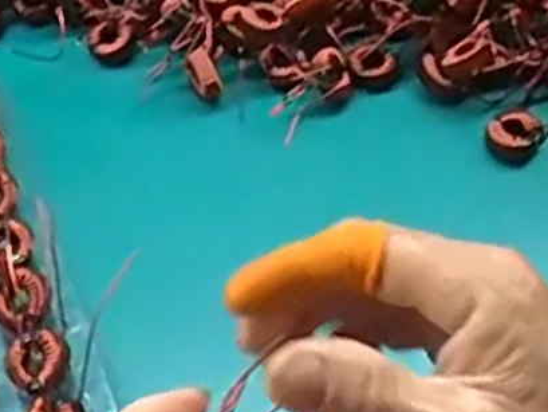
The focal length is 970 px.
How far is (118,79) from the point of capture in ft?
1.724

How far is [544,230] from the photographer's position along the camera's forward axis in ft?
1.530

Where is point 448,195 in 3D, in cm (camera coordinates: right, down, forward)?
(8.6, -0.6, 48.4)

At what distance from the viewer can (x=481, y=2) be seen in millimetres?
512

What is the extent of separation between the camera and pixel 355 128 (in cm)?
51.1

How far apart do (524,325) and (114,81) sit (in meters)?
0.315

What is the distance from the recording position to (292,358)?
261 millimetres

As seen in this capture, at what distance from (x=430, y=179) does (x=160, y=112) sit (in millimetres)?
148

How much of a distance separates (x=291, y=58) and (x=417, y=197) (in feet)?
0.341

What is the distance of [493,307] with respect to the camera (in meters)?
0.273

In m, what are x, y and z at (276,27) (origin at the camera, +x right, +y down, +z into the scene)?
(0.001, -0.094, 0.507)

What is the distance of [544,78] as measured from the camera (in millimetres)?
517

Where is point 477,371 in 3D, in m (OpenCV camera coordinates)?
(0.056, 0.045, 0.272)

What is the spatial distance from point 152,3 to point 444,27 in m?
0.165

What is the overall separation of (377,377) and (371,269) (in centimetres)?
3.4

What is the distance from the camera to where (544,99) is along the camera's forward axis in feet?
1.685

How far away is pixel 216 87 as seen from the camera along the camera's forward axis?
1.678 ft
